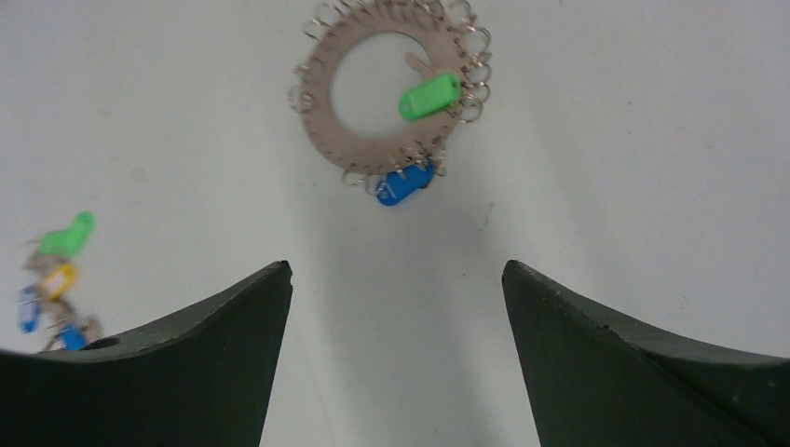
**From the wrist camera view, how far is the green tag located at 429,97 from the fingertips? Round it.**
18 centimeters

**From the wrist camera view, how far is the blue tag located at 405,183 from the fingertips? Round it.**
15 centimeters

